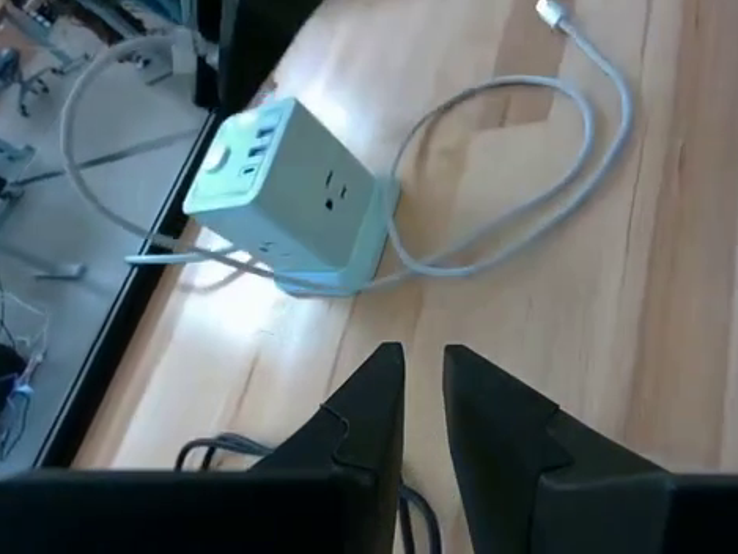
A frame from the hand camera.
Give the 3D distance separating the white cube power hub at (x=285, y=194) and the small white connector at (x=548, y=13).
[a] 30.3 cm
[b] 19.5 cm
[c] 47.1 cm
[b]

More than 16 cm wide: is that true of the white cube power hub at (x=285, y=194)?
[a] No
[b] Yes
[a]

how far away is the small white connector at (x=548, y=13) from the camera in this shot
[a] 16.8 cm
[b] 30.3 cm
[b]

